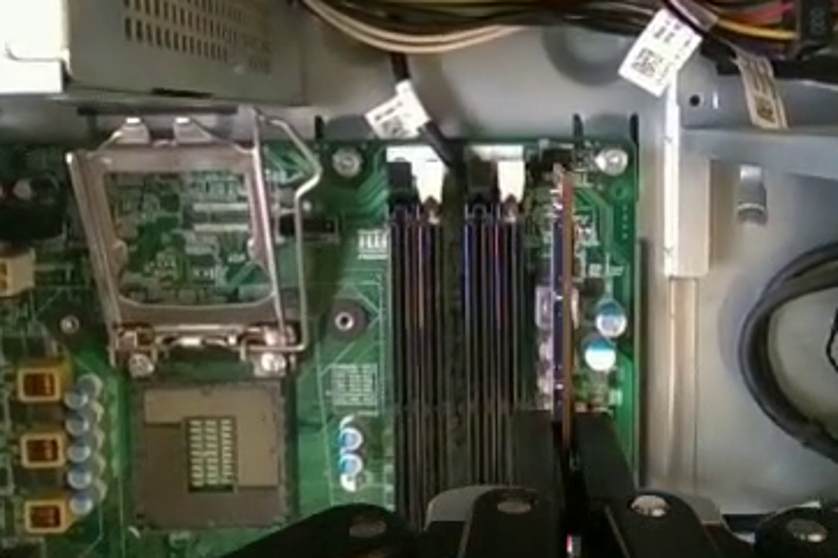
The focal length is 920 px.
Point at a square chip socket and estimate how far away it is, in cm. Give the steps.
Pixel: (209, 436)
Edge pixels: (137, 456), (283, 456)
Apparent size = 283 - 137 = 146 px
Actual size: about 4.0 cm
Distance from the camera = focal length * actual size / apparent size = 920 * 4.0 / 146 = 25.2 cm
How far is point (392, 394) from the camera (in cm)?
25.1
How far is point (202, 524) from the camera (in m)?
0.25
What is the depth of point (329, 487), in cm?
25.6
